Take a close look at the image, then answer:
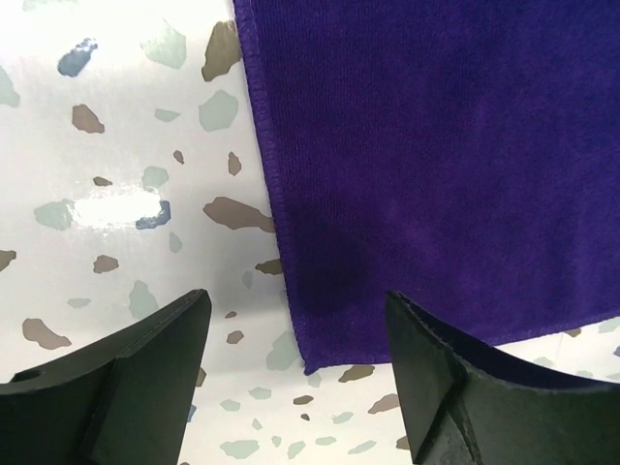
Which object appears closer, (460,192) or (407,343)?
(407,343)

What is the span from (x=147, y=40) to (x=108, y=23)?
0.040 feet

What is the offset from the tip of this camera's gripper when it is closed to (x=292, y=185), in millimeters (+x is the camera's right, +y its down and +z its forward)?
(-1, -44, 0)

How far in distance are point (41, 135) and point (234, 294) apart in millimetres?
92

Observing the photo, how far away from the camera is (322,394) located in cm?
19.6

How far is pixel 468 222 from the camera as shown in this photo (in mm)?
168

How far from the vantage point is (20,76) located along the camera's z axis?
0.121m

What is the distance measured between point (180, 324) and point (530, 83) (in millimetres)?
157

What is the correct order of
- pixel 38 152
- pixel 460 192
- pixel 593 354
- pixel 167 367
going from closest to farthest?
pixel 167 367, pixel 38 152, pixel 460 192, pixel 593 354

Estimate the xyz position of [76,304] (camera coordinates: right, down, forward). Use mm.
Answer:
(-99, 28, 154)

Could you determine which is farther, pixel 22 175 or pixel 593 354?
pixel 593 354

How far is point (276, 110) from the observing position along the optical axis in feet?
0.451

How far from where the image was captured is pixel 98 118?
0.425 ft

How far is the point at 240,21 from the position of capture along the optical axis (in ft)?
0.407

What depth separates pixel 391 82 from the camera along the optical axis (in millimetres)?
140

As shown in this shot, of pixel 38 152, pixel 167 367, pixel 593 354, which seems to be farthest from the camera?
pixel 593 354

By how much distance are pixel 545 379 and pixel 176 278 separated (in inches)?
5.31

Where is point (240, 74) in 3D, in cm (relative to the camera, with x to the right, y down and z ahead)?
(-2.6, -5.6, 13.1)

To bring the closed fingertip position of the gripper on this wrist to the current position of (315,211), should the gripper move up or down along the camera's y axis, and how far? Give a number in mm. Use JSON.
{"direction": "up", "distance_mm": 34}

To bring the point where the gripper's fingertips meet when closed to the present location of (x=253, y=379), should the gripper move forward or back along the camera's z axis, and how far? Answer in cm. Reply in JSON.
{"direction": "forward", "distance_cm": 3.6}

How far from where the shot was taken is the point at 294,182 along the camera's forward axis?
0.487 feet

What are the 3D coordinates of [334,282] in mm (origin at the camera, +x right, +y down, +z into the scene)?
(8, 21, 169)

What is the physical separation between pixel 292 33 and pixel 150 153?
0.215 feet

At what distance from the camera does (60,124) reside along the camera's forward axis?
5.04 inches

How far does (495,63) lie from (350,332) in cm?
12.9

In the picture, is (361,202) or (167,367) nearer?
(167,367)

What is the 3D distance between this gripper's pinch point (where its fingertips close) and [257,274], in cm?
2.4
